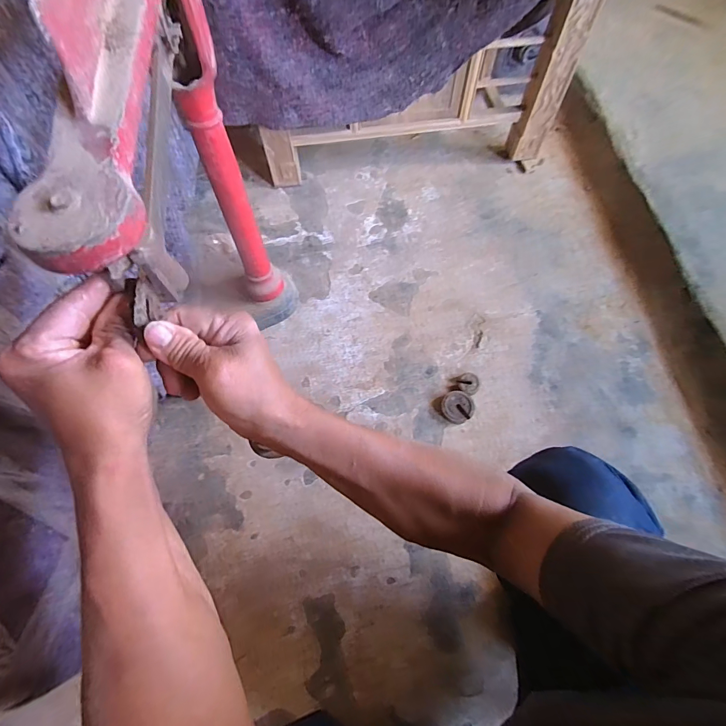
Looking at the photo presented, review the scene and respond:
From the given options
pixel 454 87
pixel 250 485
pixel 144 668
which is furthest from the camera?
pixel 454 87

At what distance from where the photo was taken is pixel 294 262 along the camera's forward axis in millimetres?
995

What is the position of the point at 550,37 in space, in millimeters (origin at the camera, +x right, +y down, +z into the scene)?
(427, -743, 866)

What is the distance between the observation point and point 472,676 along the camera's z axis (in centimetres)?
61.9

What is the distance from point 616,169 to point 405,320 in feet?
2.37

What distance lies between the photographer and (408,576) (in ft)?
2.25

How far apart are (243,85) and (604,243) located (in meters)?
0.94

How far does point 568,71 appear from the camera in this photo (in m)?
0.91

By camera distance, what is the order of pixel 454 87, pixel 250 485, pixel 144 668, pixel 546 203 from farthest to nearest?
pixel 546 203
pixel 454 87
pixel 250 485
pixel 144 668

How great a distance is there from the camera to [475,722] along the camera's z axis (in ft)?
1.94

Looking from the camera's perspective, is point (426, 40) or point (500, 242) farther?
point (500, 242)

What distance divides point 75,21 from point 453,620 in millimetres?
843

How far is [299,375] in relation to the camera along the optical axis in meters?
0.86

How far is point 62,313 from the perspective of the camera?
24.3cm

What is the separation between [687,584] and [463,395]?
0.61 m

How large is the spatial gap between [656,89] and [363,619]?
1566mm

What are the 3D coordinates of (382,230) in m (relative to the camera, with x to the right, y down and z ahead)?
(0.055, -0.364, 1.040)

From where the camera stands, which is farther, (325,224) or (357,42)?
(325,224)

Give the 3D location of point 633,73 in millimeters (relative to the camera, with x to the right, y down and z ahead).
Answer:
(855, -914, 1200)

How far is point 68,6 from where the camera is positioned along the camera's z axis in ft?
0.72

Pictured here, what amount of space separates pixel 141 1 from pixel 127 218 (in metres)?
0.21

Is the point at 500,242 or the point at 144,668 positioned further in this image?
the point at 500,242

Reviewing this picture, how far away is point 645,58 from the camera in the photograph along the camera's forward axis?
1.23m
